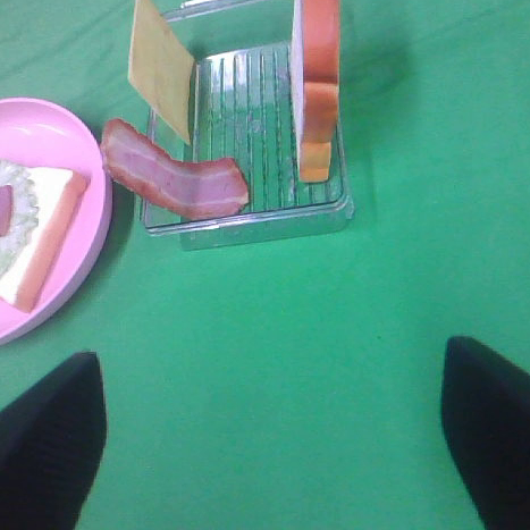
- What's the spacing between the jaw tips and the plate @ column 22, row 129 (centimeters)? Leave out the unit.
= 42.2
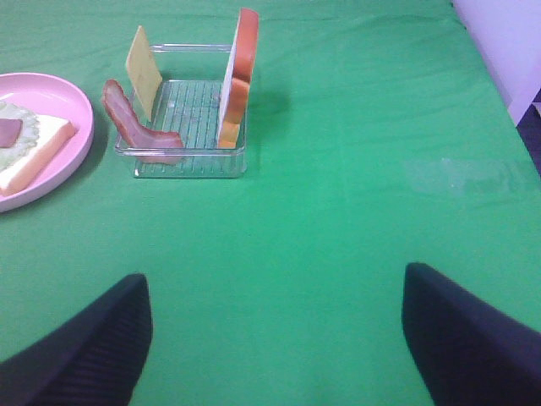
- What's the spacing between the jaw tips and the cheese slice @ column 57, row 130 (centimeters)? Leave out the unit.
= 43.6
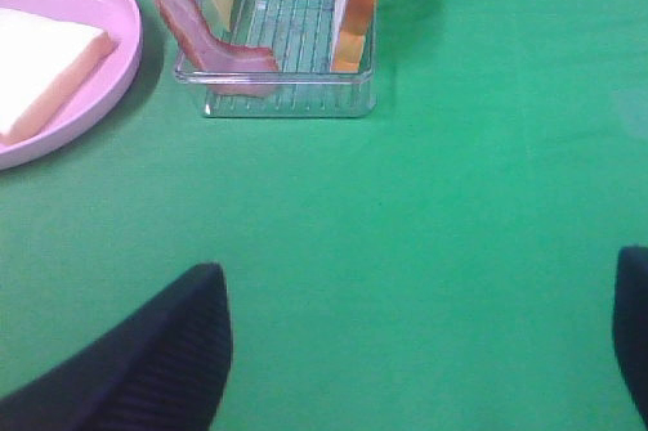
- What's the spacing between the jaw tips and the cheese slice @ column 49, row 55 (centimeters)? Leave out the unit.
= 43.6
